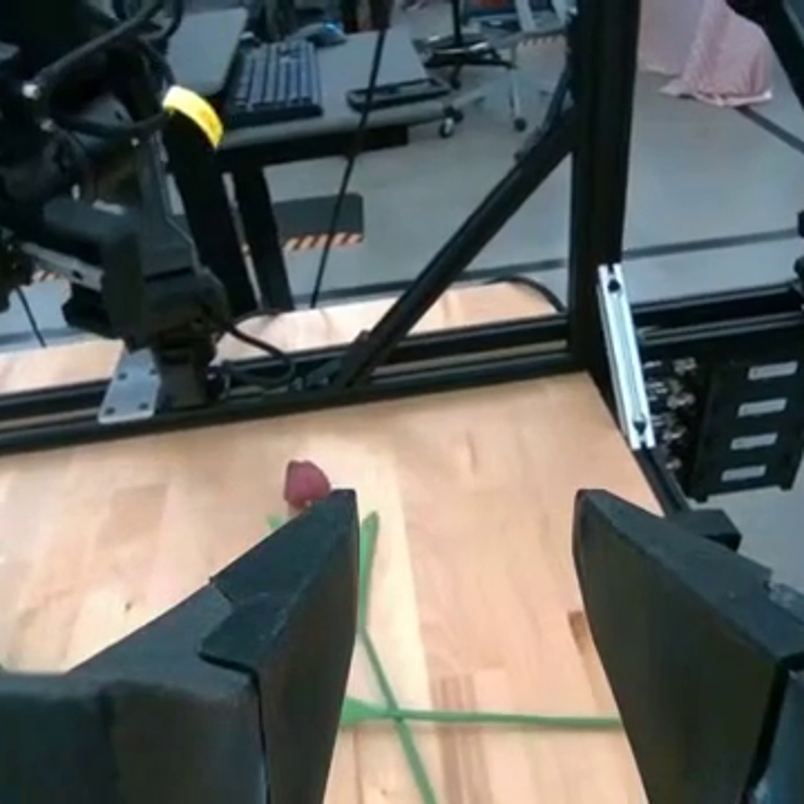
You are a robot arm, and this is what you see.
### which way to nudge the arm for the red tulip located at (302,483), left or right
left

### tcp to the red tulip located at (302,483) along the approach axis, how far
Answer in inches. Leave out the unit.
15.6

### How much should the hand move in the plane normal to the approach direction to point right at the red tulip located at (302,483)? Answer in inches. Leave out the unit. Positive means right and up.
[-3.4, -7.2]

